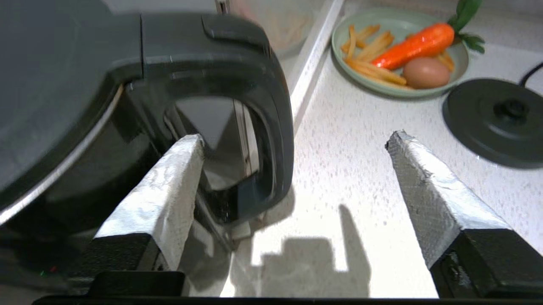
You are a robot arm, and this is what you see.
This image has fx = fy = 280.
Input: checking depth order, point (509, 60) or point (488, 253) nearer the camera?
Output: point (488, 253)
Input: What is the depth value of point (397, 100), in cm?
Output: 38.3
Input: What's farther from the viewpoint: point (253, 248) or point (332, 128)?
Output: point (332, 128)
